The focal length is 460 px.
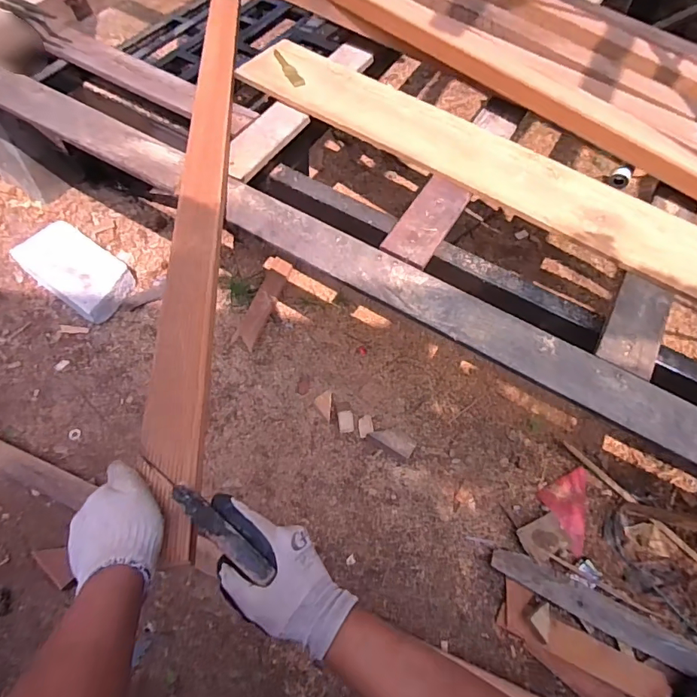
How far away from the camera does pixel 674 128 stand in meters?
1.053

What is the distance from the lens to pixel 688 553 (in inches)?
54.35

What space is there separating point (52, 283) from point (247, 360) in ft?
2.318

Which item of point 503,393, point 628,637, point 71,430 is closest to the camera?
point 628,637

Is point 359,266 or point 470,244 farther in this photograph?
point 470,244

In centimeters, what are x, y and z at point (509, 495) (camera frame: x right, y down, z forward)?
(49.5, 45.1, 140.5)

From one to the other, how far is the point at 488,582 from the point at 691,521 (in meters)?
0.694

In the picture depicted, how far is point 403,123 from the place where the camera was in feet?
3.444

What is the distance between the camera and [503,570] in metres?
1.268

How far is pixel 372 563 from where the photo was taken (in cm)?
127.0

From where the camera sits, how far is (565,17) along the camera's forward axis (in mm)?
1222

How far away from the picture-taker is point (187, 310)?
67.4cm

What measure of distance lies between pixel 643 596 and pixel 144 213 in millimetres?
2189

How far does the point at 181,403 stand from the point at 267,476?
84.4cm

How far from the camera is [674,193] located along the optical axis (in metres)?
1.010

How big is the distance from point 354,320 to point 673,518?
3.975 feet

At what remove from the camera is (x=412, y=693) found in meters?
0.369

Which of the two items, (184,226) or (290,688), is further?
(290,688)

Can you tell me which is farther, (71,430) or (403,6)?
(71,430)

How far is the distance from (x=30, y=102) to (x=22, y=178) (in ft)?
2.971

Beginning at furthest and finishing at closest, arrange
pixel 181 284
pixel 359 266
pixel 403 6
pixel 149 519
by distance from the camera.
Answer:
pixel 403 6 → pixel 359 266 → pixel 181 284 → pixel 149 519

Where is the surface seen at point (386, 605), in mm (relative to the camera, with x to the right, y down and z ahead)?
(102, 690, 1230)

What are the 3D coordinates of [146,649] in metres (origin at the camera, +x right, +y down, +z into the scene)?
(-0.493, 0.733, 1.118)
